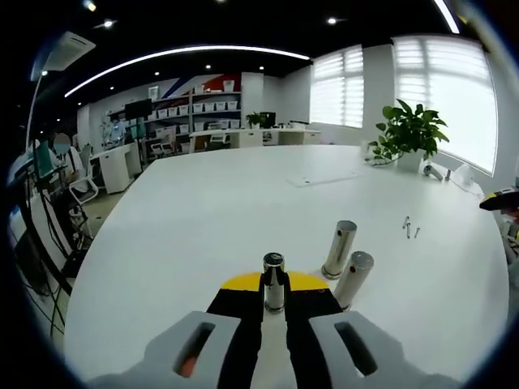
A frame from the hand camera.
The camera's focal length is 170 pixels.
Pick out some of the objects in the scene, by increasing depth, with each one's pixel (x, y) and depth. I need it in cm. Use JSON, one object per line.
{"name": "white desk", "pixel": [239, 138], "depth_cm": 271.8}
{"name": "white window blind", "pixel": [336, 88], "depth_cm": 295.2}
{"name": "green potted plant", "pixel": [255, 120], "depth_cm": 313.7}
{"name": "white storage bin", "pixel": [182, 109], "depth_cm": 396.4}
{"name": "white storage bin", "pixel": [197, 108], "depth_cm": 411.8}
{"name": "white storage bin", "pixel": [184, 128], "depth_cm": 419.1}
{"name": "white storage bin", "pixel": [228, 85], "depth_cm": 420.6}
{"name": "white storage bin", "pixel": [210, 106], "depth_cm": 424.6}
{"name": "white storage bin", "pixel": [199, 126], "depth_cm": 435.9}
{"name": "white storage bin", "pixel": [231, 105], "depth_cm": 447.9}
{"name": "white storage bin", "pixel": [234, 124], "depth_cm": 475.6}

